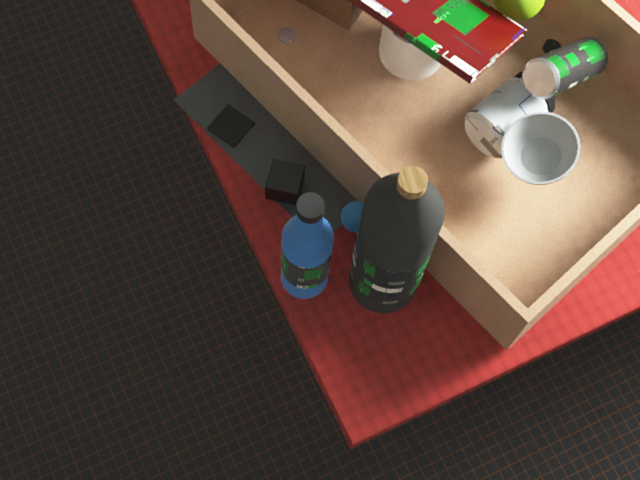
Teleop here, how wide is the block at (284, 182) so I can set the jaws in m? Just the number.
0.04
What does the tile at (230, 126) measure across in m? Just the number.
0.05
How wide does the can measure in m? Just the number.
0.05
